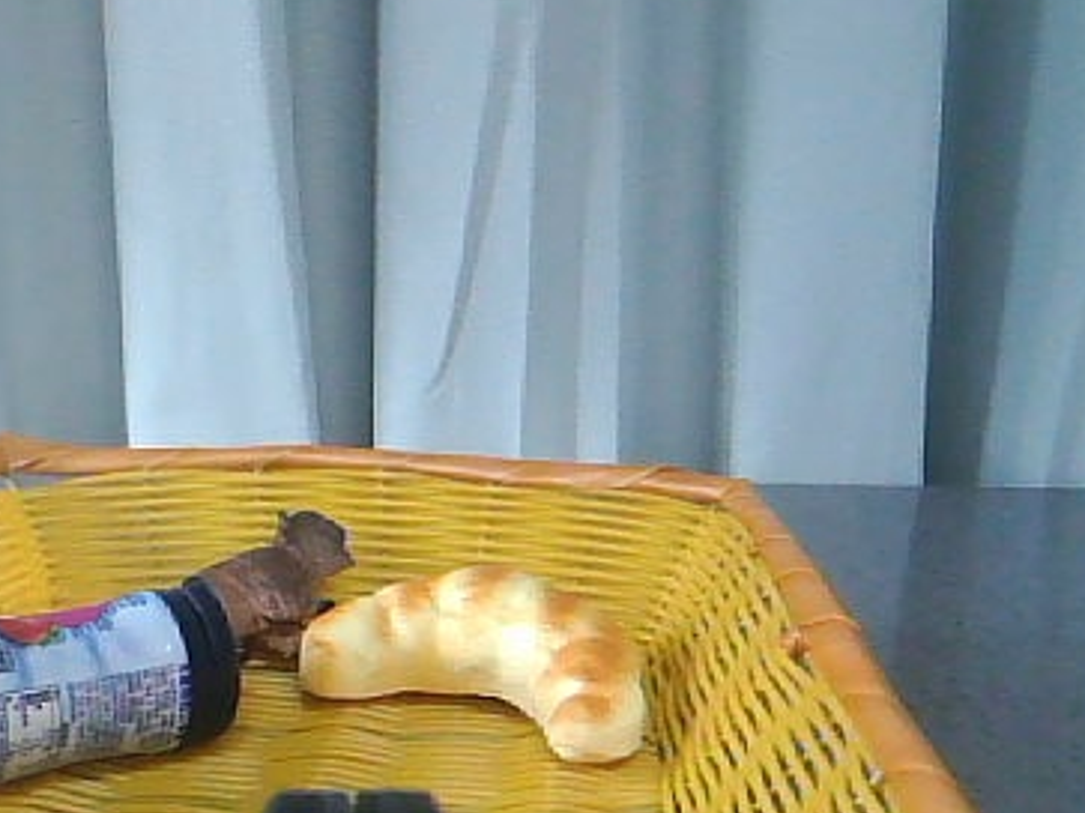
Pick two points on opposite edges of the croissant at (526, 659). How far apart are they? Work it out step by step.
Real size ≈ 10.4 cm
Edges: (332, 609), (641, 690)
Size in the image = √((641 - 332)² + (690 - 609)²) = 319 px
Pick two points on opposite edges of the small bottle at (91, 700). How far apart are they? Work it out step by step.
Real size ≈ 4.2 cm
Edges: (74, 612), (103, 758)
Size in the image = √((103 - 74)² + (758 - 612)²) = 149 px
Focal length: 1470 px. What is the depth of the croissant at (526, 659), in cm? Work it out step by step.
Distance = focal length · real size / size in the image = 1470 · 10.4 / 319 = 47.9 cm
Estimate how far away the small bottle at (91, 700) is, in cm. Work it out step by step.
Distance = focal length · real size / size in the image = 1470 · 4.2 / 149 = 41.4 cm
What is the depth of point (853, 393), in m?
0.74
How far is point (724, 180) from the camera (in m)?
0.72
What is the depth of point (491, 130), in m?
0.70
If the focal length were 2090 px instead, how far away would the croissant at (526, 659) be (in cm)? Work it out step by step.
Distance = focal length · real size / size in the image = 2090 · 10.4 / 319 = 68.1 cm
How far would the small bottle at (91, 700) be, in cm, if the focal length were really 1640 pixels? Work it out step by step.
Distance = focal length · real size / size in the image = 1640 · 4.2 / 149 = 46.2 cm
